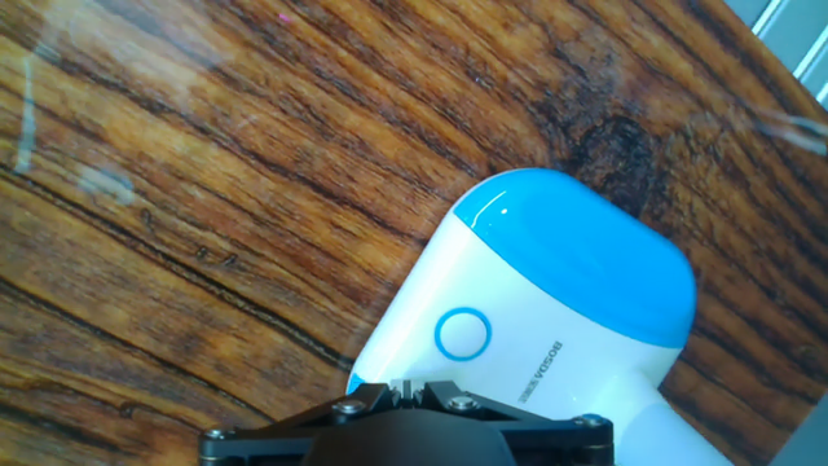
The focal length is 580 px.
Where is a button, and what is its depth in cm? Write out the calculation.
Position in the image: (463, 328)
Edges: (435, 334), (490, 334)
Size in pixels = 490 − 435 = 55 px
Physical size ≈ 2.5 cm
Depth = focal length × physical size / size in pixels = 580 × 2.5 / 55 = 26.4 cm
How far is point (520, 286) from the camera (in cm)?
26.3
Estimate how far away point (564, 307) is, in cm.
27.1
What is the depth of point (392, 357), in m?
0.265
